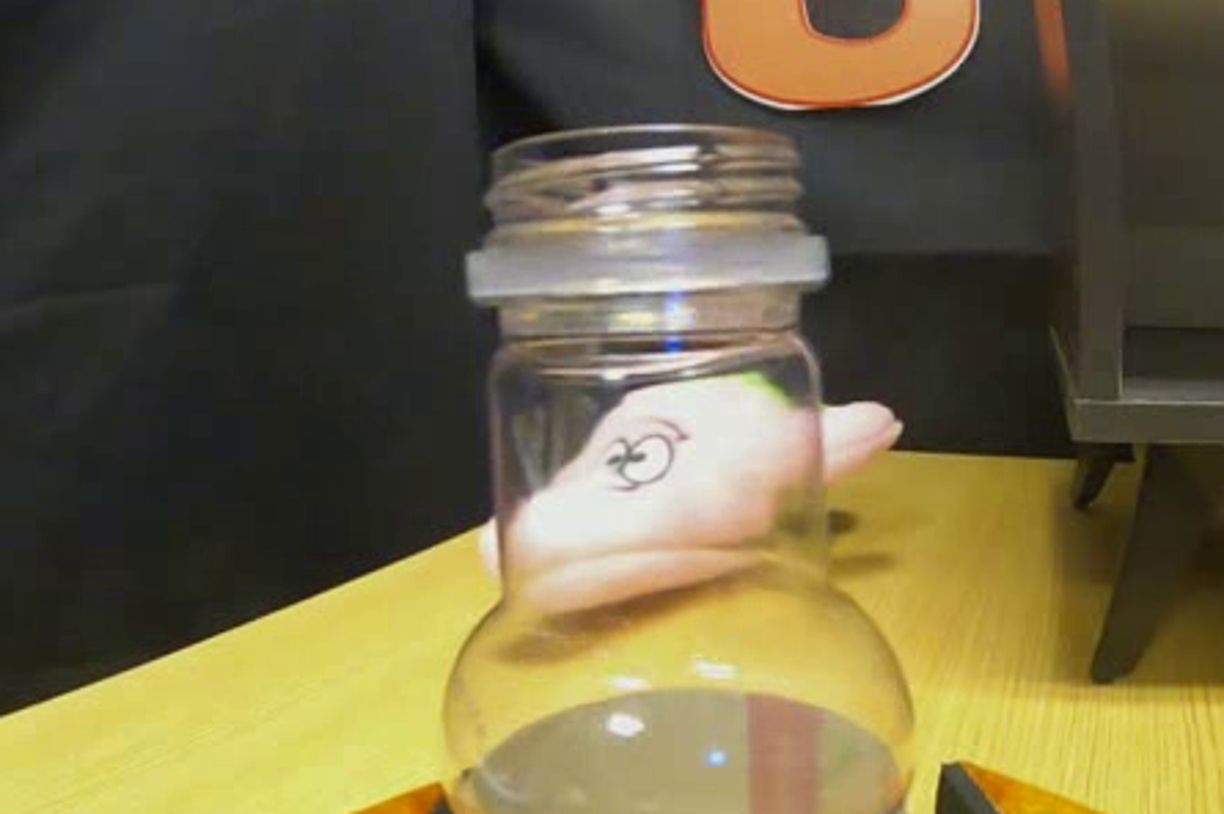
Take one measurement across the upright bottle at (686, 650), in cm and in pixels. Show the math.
Actual size ≈ 5.6 cm
Endpoints: (460, 650), (889, 650)
Size in pixels = 889 - 460 = 429 px
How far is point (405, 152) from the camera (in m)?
0.77
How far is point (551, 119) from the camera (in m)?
0.80
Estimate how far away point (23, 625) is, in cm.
55.9
